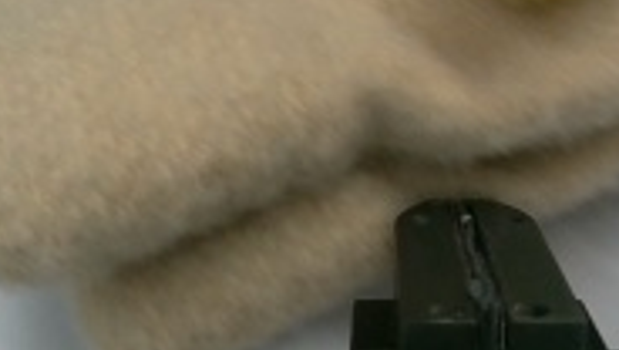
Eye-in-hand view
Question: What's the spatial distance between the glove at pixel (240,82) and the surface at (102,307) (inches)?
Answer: 1.4 in

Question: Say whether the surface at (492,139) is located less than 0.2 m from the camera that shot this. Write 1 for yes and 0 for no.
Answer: 1

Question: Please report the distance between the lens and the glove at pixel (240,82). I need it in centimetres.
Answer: 10.7 cm

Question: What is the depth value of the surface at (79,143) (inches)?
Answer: 4.1 in

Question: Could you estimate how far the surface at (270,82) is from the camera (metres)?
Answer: 0.107 m

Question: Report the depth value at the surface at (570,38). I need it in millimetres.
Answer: 108 mm

